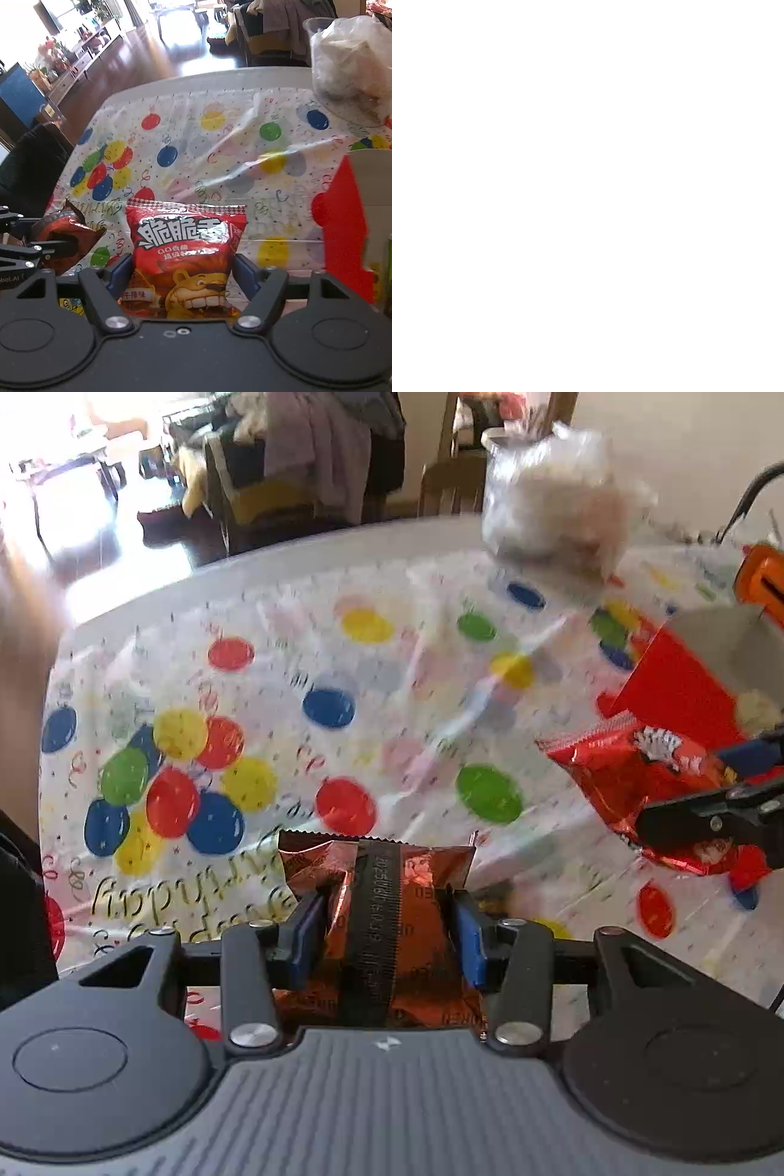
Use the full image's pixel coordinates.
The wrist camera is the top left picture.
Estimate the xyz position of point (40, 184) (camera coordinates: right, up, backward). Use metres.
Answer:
(-0.462, 0.040, -0.558)

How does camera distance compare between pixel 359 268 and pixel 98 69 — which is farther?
pixel 98 69

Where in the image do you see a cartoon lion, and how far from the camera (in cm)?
(199,293), 10.9 cm

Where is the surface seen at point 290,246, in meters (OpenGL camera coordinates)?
(0.117, -0.061, -0.255)

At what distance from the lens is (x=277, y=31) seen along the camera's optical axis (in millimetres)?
1271

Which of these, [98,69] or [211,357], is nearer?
[211,357]

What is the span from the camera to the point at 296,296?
0.258 ft

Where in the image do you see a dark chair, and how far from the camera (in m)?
(30, 162), 0.527 m

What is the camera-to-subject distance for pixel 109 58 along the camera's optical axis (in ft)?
9.33

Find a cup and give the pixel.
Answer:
(357, 63)

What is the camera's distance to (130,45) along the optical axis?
2951 millimetres

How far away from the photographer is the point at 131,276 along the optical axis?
4.52 inches

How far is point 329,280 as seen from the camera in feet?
0.25

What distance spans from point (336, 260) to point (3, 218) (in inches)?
13.77

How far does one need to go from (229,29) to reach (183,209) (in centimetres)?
202.6

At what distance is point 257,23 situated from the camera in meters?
1.28

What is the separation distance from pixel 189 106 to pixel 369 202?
36.5 cm

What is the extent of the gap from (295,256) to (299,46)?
1.75 m

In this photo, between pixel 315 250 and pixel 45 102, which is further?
pixel 45 102

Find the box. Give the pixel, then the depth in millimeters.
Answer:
(349, 217), 173 millimeters

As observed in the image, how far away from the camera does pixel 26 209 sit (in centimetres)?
51.3
